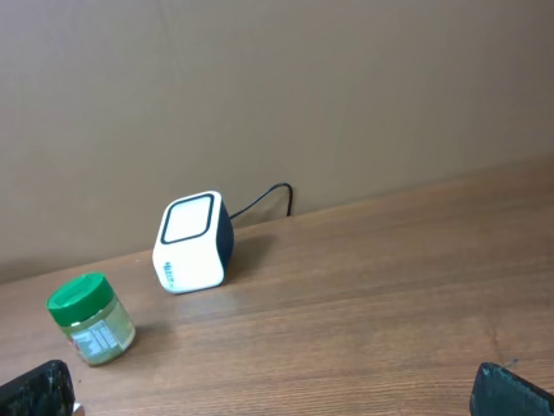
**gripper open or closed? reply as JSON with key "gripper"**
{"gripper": "open"}

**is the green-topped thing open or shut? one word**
shut

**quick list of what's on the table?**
green-lidded jar, white boxy device with black cable

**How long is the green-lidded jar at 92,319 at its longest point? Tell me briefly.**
close to 9.6 cm

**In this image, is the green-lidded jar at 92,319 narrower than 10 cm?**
Yes

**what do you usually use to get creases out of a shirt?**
an iron

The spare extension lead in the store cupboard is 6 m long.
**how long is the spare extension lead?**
6 m

